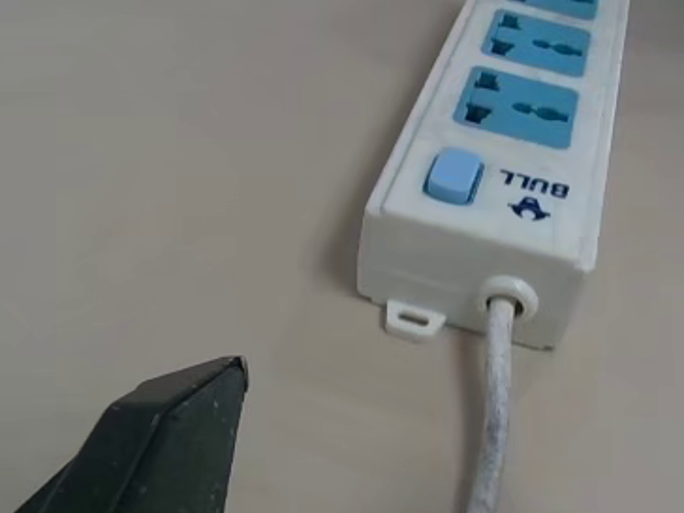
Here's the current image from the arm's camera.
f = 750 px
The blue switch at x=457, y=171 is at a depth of 177 mm.
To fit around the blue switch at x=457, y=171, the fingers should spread 12 mm.
